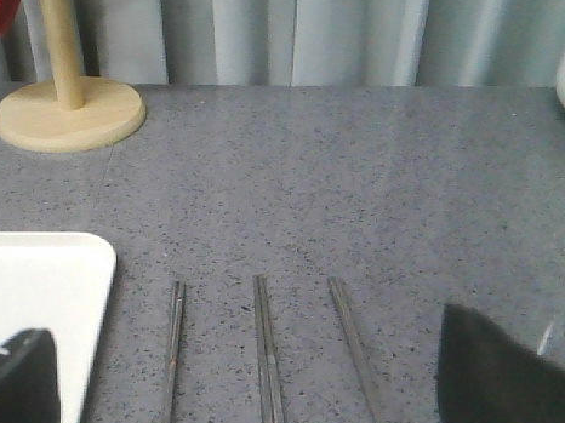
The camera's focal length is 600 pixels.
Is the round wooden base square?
No, it's round.
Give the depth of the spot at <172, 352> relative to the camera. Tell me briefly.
367 mm, roughly.
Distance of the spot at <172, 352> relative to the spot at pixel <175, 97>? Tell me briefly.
Just about 363 mm.
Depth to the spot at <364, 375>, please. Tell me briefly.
Roughly 365 mm.
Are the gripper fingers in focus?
No, the dark fingers at the bottom edges are blurry.
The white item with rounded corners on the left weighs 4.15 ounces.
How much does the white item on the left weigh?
4.15 ounces.
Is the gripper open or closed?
Open.
